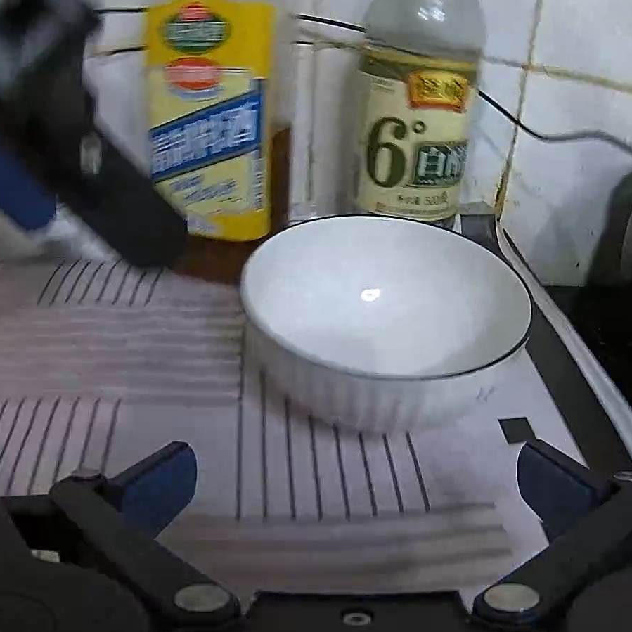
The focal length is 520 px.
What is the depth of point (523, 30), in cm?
30.9
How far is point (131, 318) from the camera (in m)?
0.268
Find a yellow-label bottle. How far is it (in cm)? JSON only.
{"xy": [213, 124], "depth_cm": 24.4}
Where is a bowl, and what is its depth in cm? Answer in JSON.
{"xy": [389, 321], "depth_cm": 25.1}
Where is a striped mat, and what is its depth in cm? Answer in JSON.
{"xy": [97, 363], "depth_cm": 23.7}
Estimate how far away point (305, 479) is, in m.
0.198
